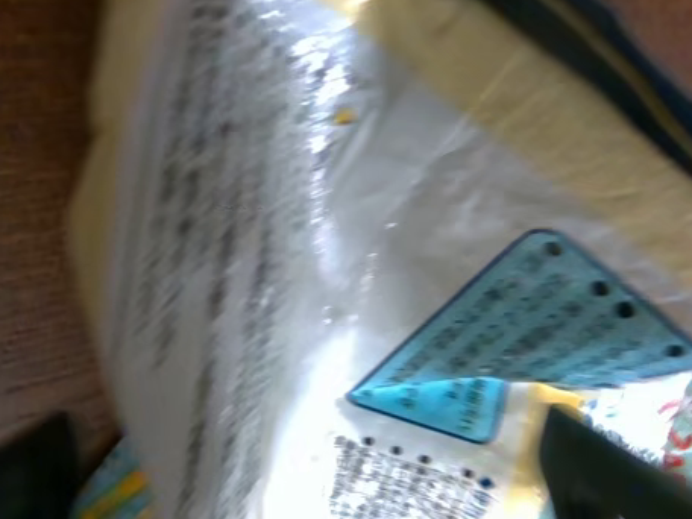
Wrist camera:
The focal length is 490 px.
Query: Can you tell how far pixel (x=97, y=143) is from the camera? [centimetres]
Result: 9.5
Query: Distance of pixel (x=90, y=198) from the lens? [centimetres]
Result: 9.5
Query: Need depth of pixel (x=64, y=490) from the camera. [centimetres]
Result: 8.9
